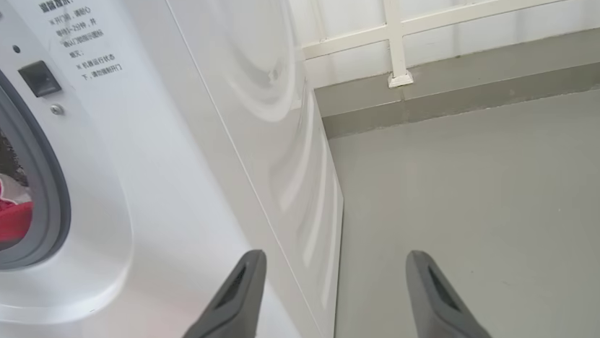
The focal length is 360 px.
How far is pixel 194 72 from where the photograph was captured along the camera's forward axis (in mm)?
270

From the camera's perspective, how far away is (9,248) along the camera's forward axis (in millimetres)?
387

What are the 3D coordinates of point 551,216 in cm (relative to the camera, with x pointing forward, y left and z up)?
(57.8, -43.7, -8.1)

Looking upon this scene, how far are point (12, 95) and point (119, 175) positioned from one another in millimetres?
95

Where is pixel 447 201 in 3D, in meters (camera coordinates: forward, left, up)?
(0.692, -0.297, -0.067)

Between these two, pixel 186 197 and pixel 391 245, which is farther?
pixel 391 245

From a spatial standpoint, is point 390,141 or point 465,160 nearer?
point 465,160

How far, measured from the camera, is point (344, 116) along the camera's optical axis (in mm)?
1025

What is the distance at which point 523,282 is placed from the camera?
49.3 centimetres

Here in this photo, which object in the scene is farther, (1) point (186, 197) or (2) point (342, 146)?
(2) point (342, 146)

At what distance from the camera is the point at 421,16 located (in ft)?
3.29

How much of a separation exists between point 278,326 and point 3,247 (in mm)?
312

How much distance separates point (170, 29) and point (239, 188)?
12.7cm

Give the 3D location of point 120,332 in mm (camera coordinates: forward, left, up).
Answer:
(416, 212, -195)

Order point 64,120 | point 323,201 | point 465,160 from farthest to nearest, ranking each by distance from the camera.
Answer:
point 465,160
point 323,201
point 64,120

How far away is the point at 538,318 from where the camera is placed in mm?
440

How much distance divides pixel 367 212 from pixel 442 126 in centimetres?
37.9

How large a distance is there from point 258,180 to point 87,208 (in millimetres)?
155

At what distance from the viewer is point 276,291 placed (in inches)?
13.39

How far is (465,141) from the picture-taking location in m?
0.85

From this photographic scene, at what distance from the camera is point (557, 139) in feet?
2.45

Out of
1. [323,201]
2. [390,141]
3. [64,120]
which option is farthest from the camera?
[390,141]

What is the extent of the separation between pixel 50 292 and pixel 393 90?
915mm
